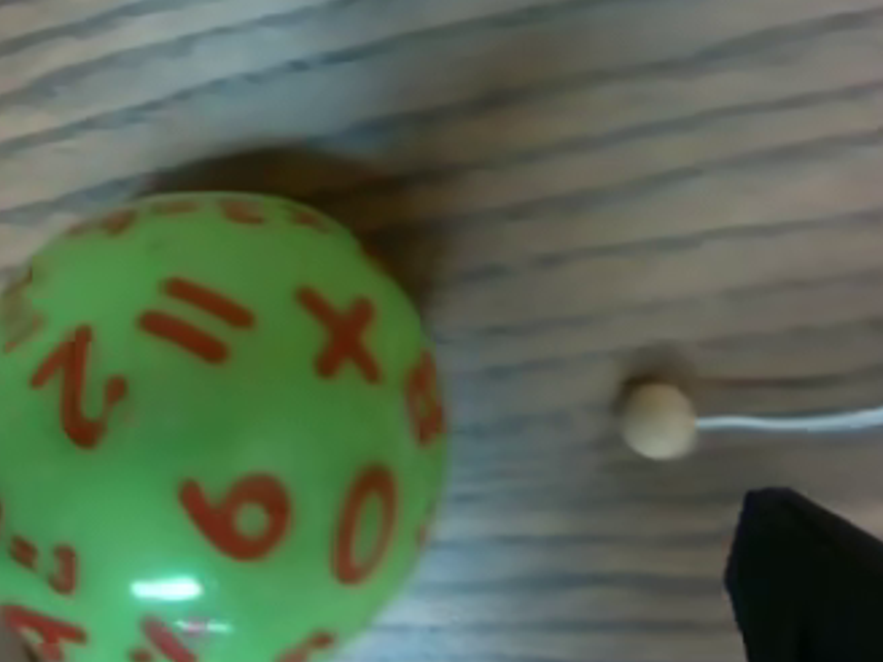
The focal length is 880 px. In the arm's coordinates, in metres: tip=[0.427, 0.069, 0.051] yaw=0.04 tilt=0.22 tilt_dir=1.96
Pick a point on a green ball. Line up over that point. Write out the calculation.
Green ball: at (195, 445)
Where the gripper would land: (324, 540)
Error right in the image ≈ -0.012 m
Error up in the image ≈ 0.014 m
Image right, in the arm's axes = (cos(yaw), sin(yaw)) = (cos(0.04), sin(0.04)) = (0.999, 0.040)
Image up, in the arm's axes = (-sin(yaw), cos(yaw)) = (-0.040, 0.999)
Move = error right × image right + error up × image up = -0.012 × (0.999, 0.040) + 0.014 × (-0.040, 0.999) = (-0.013, 0.014) m
New position = tip + move = (0.427, 0.069) + (-0.013, 0.014) = (0.414, 0.083) m
Length of the move = √((-0.013)² + 0.014²) = 0.019 m
Lined up to begin with (within 0.02 m)? 0.019 < 0.02, so yes
